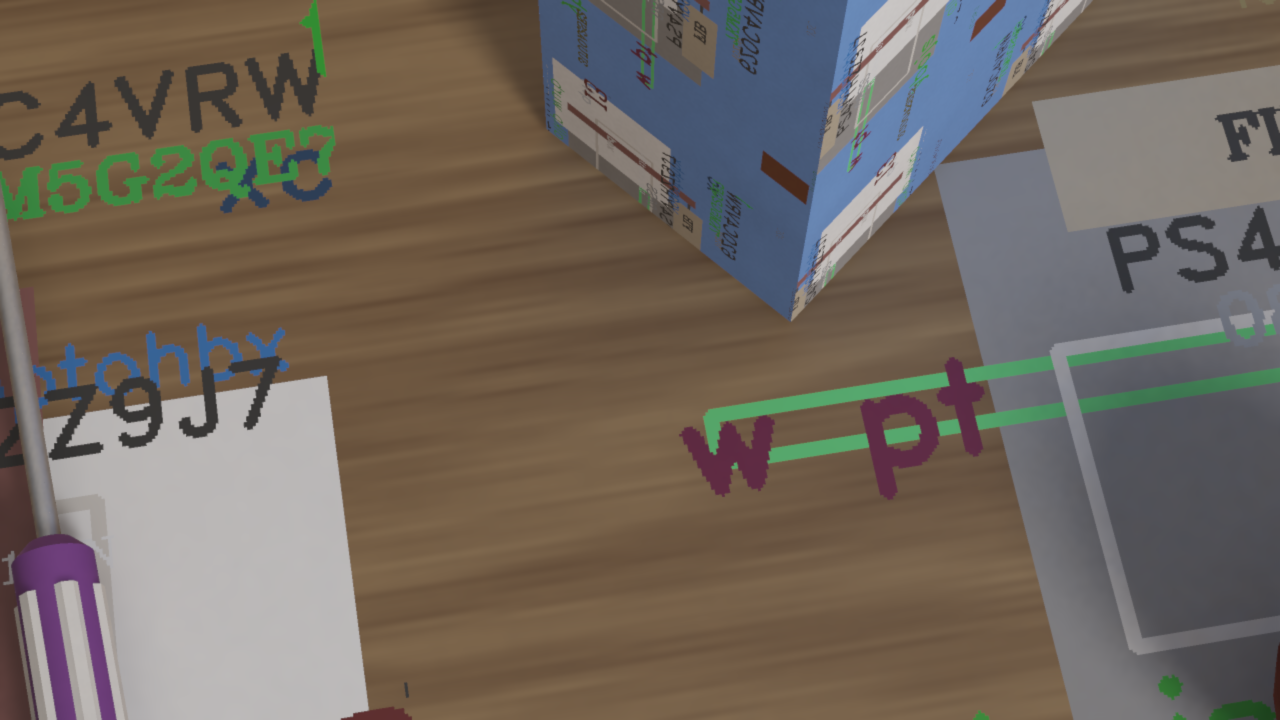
Now find how far the surface at 564,147 is from the surface at 738,108. Round it. Answer: around 7 centimeters
i need the depth for the surface at 882,195
Round it. Answer: around 39 centimeters
Do you think the surface at 686,75 or the surface at 564,147 is closer to the camera? Answer: the surface at 686,75
What is the Euclidean distance between the surface at 532,22 and the surface at 742,224? Round it. Answer: around 7 centimeters
